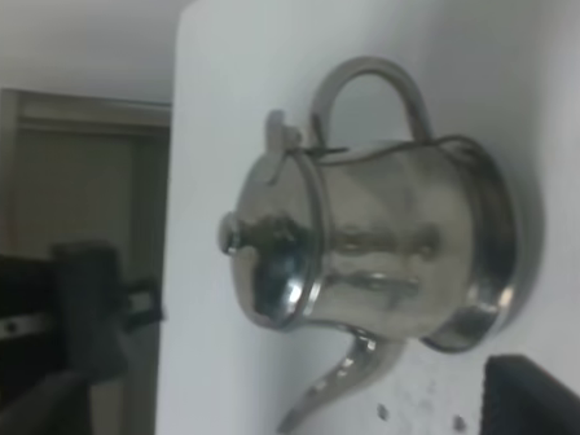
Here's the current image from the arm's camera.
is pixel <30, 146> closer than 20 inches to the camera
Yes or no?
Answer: no
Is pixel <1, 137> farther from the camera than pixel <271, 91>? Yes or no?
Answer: yes
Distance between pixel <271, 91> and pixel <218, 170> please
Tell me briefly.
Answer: About 4.6 inches apart.
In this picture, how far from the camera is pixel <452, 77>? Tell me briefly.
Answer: Estimated at 14.0 inches.
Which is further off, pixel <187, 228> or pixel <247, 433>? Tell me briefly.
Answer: Pixel <187, 228>, it's more distant.
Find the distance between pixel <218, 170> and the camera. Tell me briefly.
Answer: It's 25.2 inches away.
